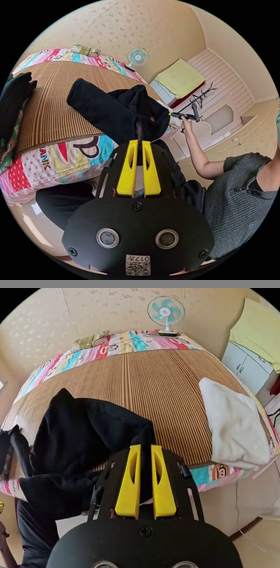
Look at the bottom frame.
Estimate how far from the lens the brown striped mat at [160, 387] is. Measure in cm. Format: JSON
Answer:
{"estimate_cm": 50.5}
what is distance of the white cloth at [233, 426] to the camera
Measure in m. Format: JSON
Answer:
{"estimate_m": 0.275}
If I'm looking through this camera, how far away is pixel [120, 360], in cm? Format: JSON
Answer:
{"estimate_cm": 71.5}
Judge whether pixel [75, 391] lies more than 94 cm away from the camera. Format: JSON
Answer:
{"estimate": false}
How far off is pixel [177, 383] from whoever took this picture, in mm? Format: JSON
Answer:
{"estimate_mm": 515}
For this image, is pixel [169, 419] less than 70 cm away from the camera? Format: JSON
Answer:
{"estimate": true}
